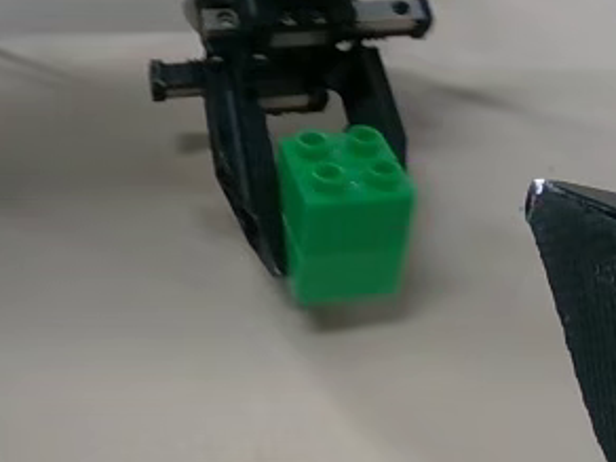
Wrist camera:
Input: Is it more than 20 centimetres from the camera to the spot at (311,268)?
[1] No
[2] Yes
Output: [2]
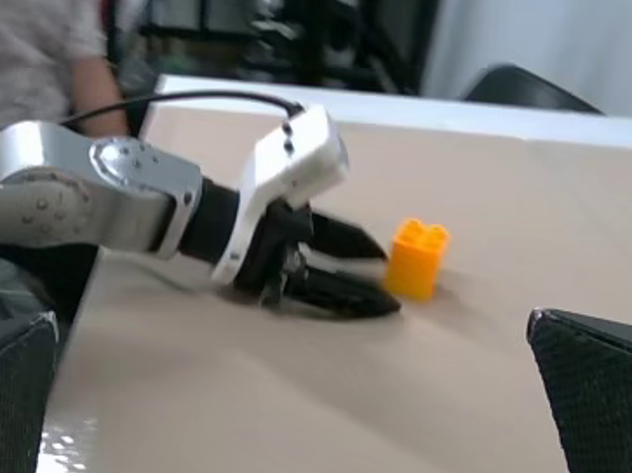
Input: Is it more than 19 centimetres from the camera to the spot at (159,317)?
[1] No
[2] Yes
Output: [2]
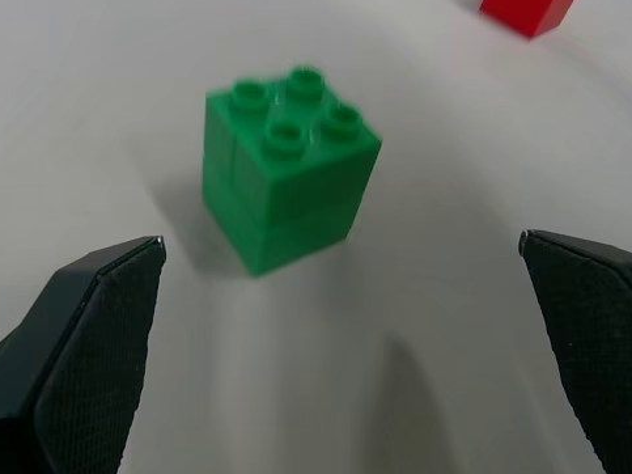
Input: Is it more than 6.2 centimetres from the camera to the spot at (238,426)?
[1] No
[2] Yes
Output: [2]
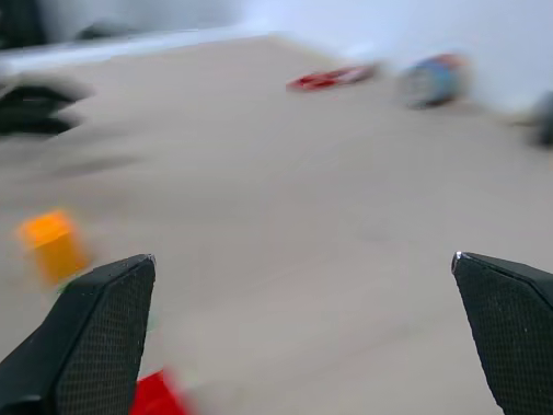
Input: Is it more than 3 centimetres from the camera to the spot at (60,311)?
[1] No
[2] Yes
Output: [2]
